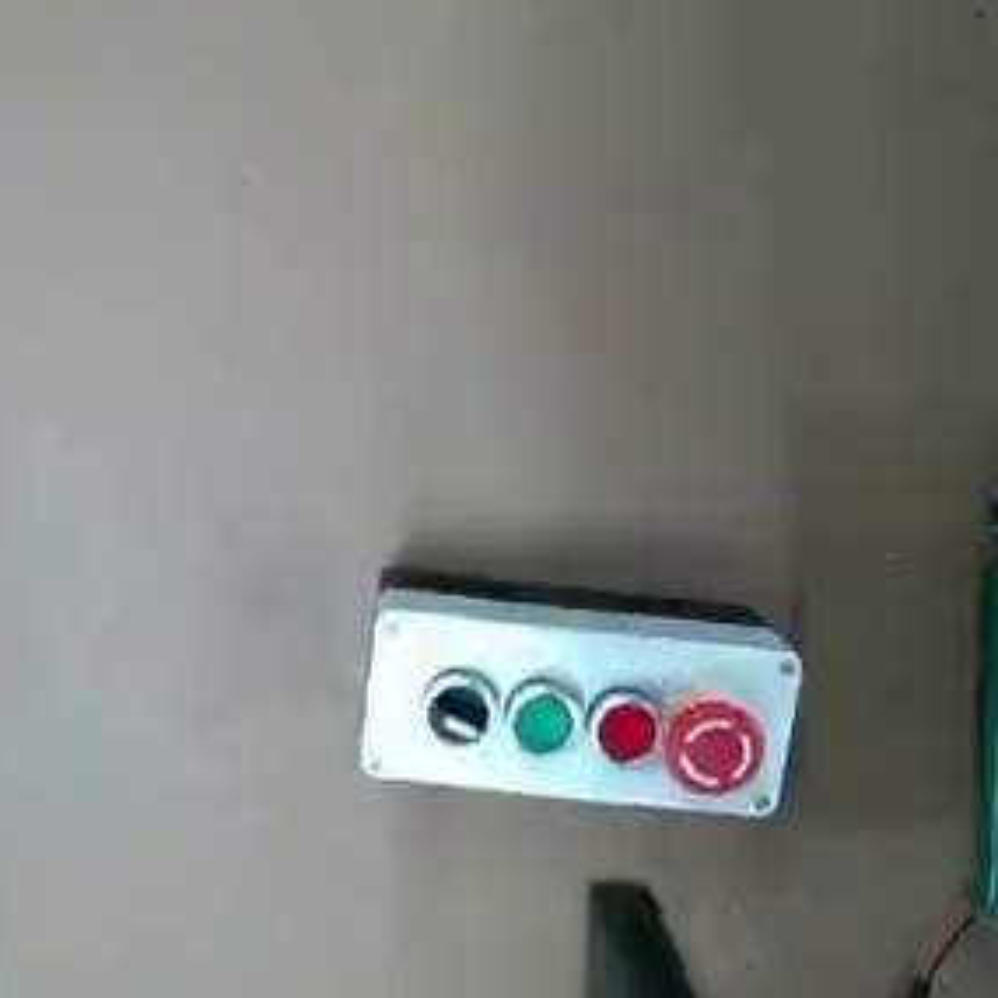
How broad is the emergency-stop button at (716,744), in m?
Just about 0.038 meters.
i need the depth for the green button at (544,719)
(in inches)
I'd estimate 21.0 inches.
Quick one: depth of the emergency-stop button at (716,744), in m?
Around 0.524 meters.
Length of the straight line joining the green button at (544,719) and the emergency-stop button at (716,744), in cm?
I'd say 6.6 centimeters.
